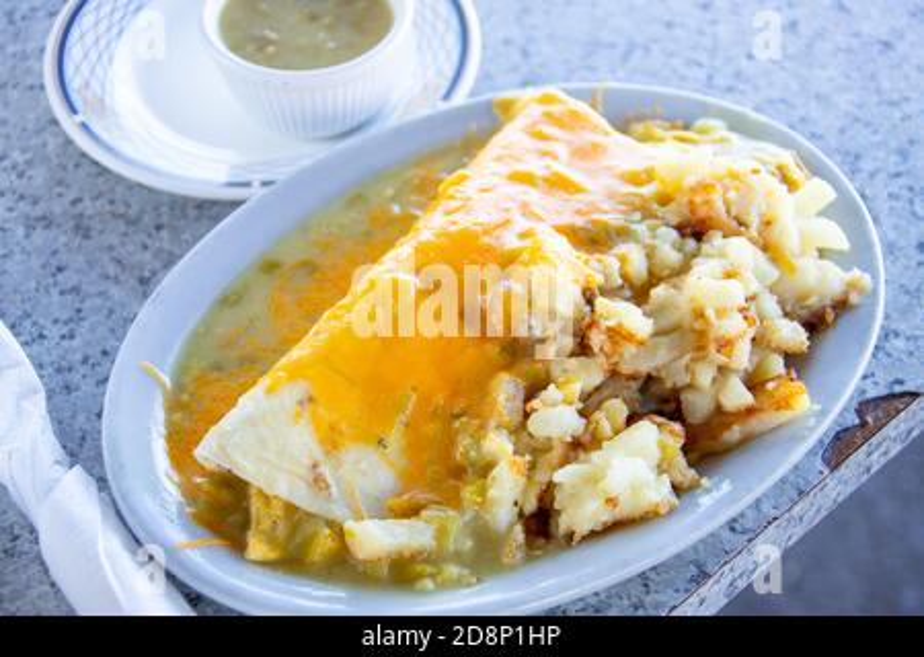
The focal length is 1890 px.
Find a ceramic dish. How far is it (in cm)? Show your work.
Pixel: (547, 571)
Endpoints: (103, 436), (879, 319)
Apparent size = sqrt((879 - 103)^2 + (436 - 319)^2) = 785 px
Real size ≈ 28.3 cm
Depth = focal length * real size / apparent size = 1890 * 28.3 / 785 = 68.1 cm
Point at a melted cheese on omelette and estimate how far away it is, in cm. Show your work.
Pixel: (426, 384)
Endpoints: (282, 495), (602, 122)
Apparent size = sqrt((602 - 282)^2 + (495 - 122)^2) = 491 px
Real size ≈ 17.5 cm
Depth = focal length * real size / apparent size = 1890 * 17.5 / 491 = 67.4 cm
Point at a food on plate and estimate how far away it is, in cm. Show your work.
Pixel: (524, 350)
Endpoints: (179, 479), (832, 220)
Apparent size = sqrt((832 - 179)^2 + (479 - 220)^2) = 702 px
Real size ≈ 25.2 cm
Depth = focal length * real size / apparent size = 1890 * 25.2 / 702 = 67.8 cm
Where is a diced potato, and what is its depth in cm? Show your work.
Pixel: (612, 485)
Endpoints: (557, 520), (660, 454)
Apparent size = sqrt((660 - 557)^2 + (520 - 454)^2) = 122 px
Real size ≈ 4.2 cm
Depth = focal length * real size / apparent size = 1890 * 4.2 / 122 = 65.1 cm
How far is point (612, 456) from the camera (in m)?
0.655
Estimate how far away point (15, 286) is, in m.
0.807
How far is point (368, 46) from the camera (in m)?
0.839
